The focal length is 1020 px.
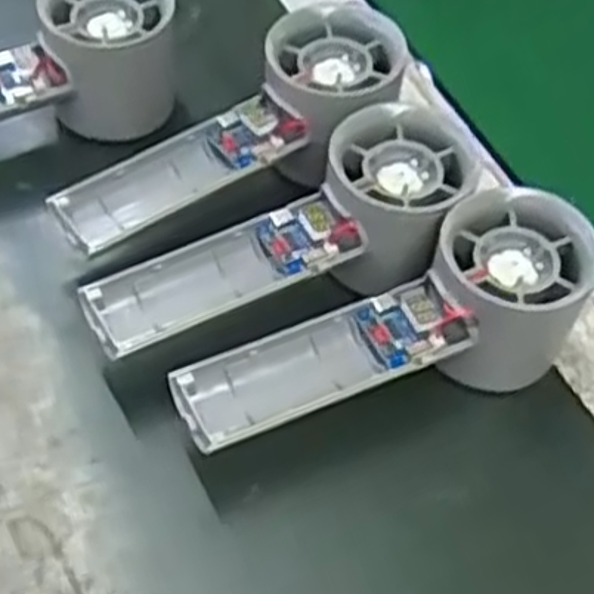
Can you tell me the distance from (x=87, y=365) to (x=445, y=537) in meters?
0.152

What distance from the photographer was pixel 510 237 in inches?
15.32

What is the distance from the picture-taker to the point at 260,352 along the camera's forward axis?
1.215 ft

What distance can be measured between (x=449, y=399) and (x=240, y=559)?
0.344 ft

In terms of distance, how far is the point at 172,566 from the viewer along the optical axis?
0.349m

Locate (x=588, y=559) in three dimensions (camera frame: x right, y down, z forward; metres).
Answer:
(0.102, 0.092, 0.355)

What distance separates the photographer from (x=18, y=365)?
1.289 ft

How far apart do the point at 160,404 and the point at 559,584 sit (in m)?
0.158

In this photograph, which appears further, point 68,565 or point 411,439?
point 411,439

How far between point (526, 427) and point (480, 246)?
0.236 ft

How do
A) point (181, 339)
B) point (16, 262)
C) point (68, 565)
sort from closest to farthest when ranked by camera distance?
point (68, 565) → point (181, 339) → point (16, 262)

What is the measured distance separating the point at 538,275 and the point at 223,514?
0.473 ft

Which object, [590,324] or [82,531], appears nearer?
[82,531]

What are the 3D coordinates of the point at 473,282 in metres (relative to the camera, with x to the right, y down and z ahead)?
(0.063, -0.004, 0.372)

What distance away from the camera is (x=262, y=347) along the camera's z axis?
0.371m

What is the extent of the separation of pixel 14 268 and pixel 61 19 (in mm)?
110

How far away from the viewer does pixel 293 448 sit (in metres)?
0.390

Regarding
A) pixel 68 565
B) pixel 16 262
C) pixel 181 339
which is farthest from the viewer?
pixel 16 262

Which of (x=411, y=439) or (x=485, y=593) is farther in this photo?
(x=411, y=439)

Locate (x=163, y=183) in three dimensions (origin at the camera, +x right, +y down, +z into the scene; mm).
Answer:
(-55, -46, 427)

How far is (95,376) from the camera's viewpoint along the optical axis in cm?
39.4

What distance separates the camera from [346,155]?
408mm

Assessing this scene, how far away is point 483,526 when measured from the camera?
14.37 inches
